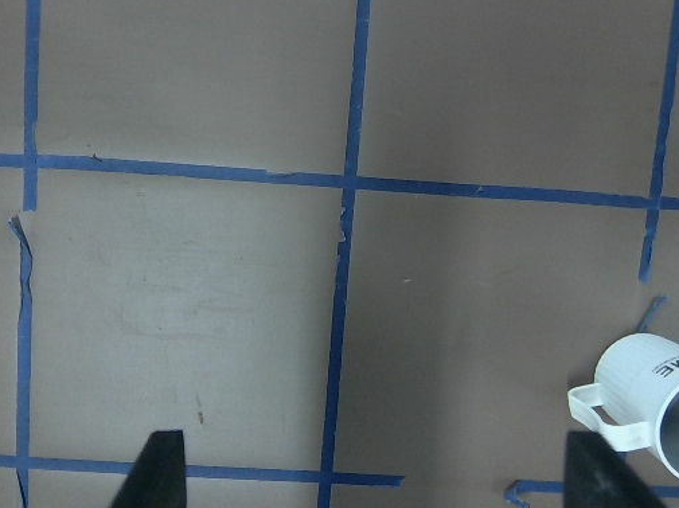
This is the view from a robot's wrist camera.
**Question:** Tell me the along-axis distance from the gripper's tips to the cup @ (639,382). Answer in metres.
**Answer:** about 0.273 metres

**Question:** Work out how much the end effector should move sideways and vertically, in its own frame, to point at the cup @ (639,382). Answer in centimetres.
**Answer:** 20.9 centimetres right and 8.7 centimetres down

